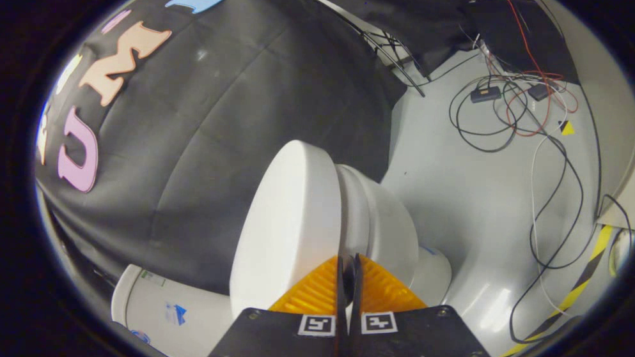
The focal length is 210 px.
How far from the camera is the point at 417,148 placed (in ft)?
2.445

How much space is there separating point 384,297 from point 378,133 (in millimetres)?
817

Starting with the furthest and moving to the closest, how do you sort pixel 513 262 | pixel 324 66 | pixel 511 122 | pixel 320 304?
pixel 324 66 > pixel 511 122 > pixel 513 262 > pixel 320 304

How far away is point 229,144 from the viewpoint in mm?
605

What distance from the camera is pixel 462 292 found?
339 millimetres

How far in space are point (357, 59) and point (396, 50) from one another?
16.38 inches

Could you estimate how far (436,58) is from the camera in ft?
2.598

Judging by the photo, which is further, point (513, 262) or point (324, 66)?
point (324, 66)

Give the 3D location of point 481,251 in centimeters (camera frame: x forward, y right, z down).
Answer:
(36.3, 38.8, 20.7)

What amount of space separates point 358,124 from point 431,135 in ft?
0.949

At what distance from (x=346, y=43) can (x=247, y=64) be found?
43.7cm

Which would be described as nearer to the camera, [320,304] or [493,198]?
[320,304]

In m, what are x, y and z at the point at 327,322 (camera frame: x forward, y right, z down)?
(0.065, 0.001, 0.066)

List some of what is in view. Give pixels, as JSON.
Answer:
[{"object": "white tank", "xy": [164, 317]}, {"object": "white toilet lid", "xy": [285, 215]}, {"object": "white bowl", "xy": [382, 228]}, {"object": "yellow-black tape strip", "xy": [586, 274]}]

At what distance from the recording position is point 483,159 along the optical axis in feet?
1.530

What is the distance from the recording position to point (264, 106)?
0.613 m

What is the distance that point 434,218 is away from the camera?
1.765 feet

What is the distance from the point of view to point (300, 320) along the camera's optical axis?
66mm
